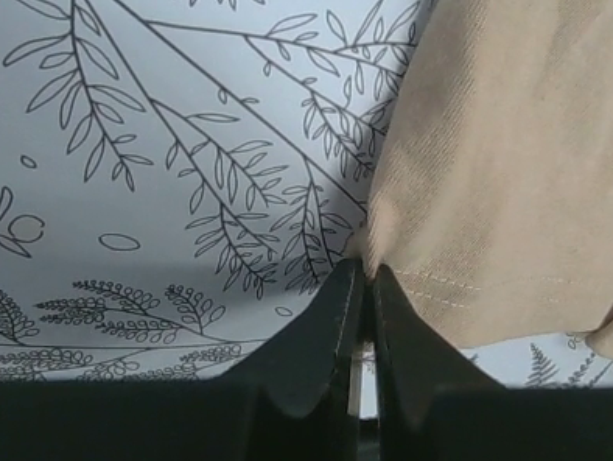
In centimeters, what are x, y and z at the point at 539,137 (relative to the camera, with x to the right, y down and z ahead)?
(5.7, -2.2, 14.2)

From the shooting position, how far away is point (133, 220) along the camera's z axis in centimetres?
12.1

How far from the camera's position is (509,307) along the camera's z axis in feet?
0.589

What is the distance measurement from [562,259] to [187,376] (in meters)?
0.113

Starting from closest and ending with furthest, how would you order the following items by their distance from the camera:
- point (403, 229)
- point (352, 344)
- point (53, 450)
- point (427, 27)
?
point (53, 450)
point (352, 344)
point (427, 27)
point (403, 229)

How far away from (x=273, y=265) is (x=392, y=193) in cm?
3.2

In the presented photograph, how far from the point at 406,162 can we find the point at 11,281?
80mm

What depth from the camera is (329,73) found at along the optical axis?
0.381 feet

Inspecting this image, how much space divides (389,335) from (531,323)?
11.2 cm

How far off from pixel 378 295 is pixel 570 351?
15.3cm

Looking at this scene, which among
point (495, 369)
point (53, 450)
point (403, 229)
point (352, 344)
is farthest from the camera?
point (495, 369)

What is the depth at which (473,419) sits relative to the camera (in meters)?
0.033

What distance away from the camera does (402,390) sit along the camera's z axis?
0.241 feet

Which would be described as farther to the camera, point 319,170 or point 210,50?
point 319,170

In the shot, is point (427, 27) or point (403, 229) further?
point (403, 229)

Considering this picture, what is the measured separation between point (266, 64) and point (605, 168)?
4.11 inches

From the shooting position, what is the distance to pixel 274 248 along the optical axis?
0.139 metres

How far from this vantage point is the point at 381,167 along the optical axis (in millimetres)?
130

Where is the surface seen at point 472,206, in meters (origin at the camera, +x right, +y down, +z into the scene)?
(0.040, -0.006, 0.144)

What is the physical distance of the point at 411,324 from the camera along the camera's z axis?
0.329ft

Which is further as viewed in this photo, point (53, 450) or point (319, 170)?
point (319, 170)

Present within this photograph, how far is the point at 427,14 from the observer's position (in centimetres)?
11.6

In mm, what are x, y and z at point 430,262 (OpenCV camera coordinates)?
(31, 8, 151)
